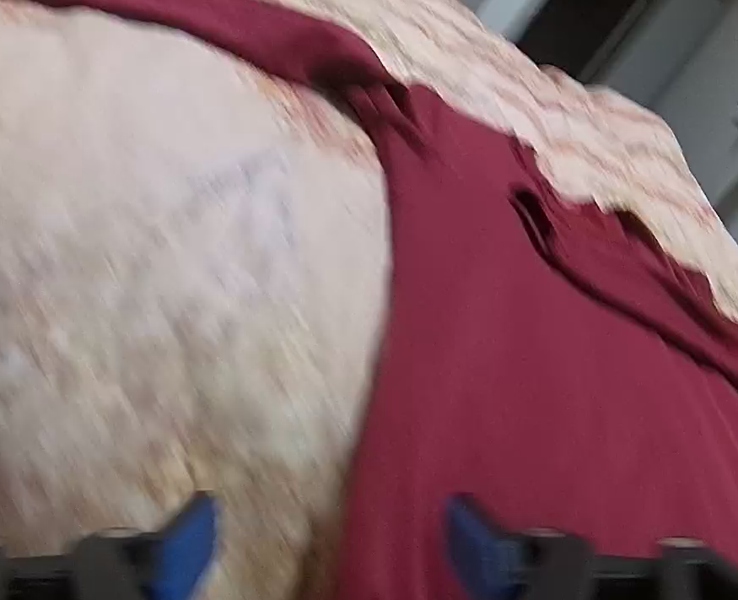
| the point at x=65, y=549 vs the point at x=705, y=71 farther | the point at x=705, y=71 |
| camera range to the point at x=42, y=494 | 0.166 m |
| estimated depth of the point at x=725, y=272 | 0.846 m |
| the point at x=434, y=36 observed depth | 1.010 m |
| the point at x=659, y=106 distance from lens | 2.887 m |
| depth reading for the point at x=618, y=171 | 0.919 m |
